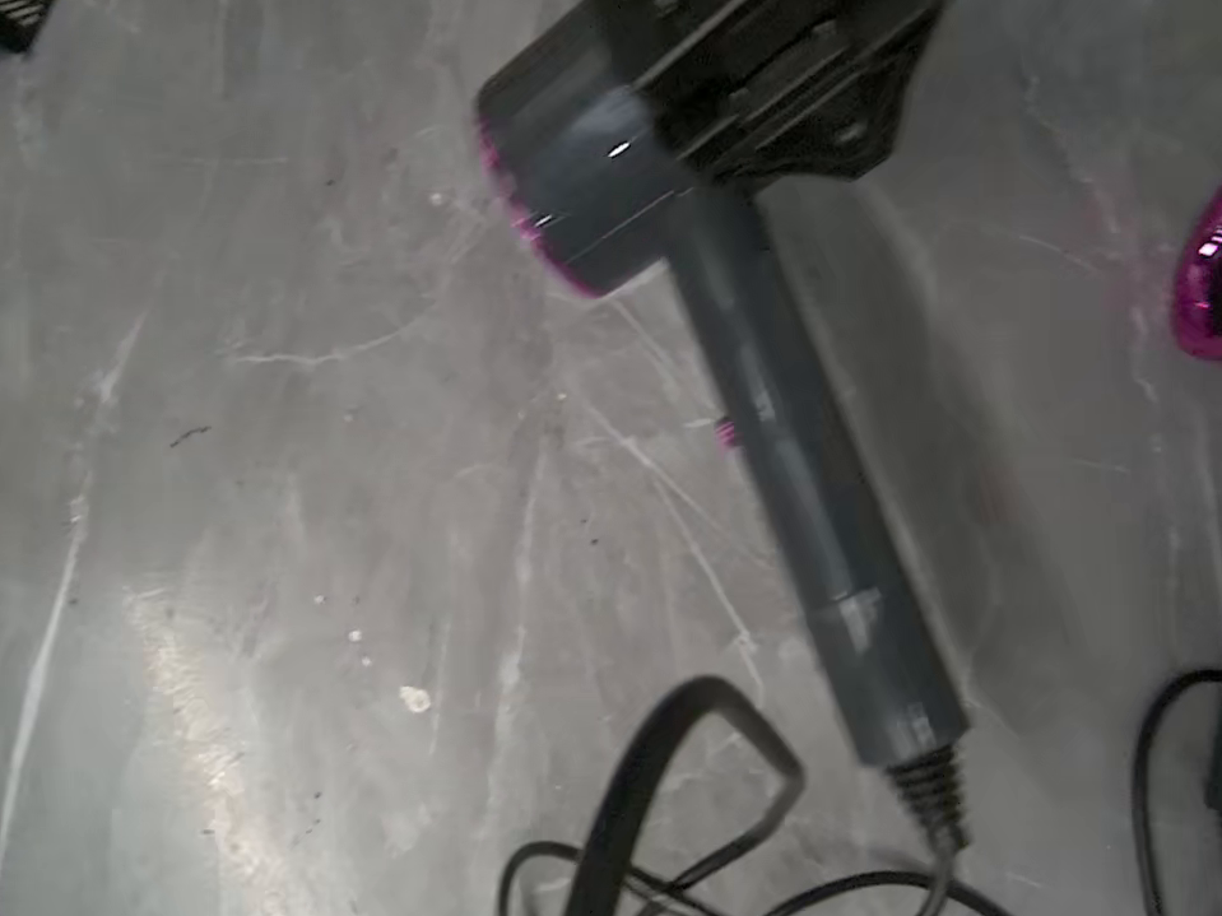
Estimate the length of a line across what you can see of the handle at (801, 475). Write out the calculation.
Real size ~ 2.8 cm
Opposite edges: (759, 492), (858, 453)
Size in the image = sqrt((858 - 759)**2 + (492 - 453)**2) = 106 px
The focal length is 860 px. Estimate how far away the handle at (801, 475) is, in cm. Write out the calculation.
Distance from the camera = focal length * real size / size in the image = 860 * 2.8 / 106 = 22.7 cm
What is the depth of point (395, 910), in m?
0.346
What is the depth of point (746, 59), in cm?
18.5
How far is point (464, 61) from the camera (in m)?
0.414
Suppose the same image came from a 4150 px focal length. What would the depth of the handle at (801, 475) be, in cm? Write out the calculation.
Distance from the camera = focal length * real size / size in the image = 4150 * 2.8 / 106 = 109.6 cm
